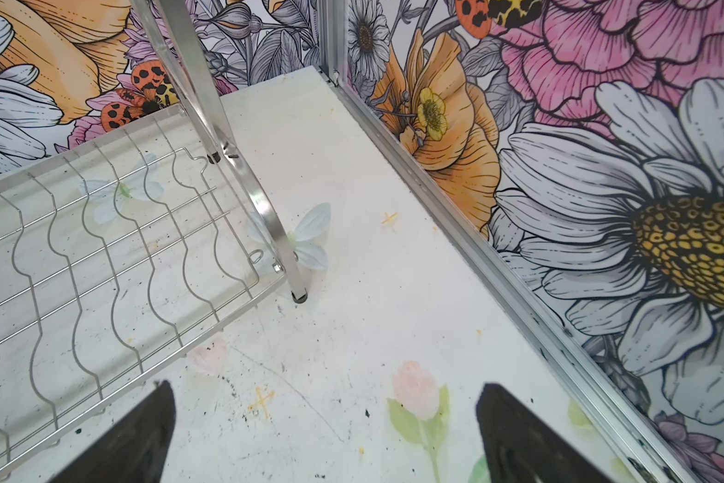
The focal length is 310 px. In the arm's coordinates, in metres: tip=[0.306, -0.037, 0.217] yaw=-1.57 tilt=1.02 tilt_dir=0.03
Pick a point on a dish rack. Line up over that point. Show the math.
Dish rack: at (189, 62)
Going straight down, the gripper lands at: (333, 420)
Error right in the picture ≈ -0.074 m
Error up in the picture ≈ 0.156 m
Picture right, in the arm's axes = (cos(yaw), sin(yaw)) = (cos(-1.57), sin(-1.57)) = (0.001, -1.000)
Picture up, in the arm's axes = (-sin(yaw), cos(yaw)) = (1.000, 0.001)
Move = error right × picture right + error up × picture up = -0.074 × (0.001, -1.000) + 0.156 × (1.000, 0.001) = (0.156, 0.074) m
Target = tip + move = (0.306, -0.037) + (0.156, 0.074) = (0.462, 0.037) m
Length of the move = √(0.156² + 0.074²) = 0.173 m
Lined up before the move (within 0.02 m)? 0.173 ≥ 0.02, so no
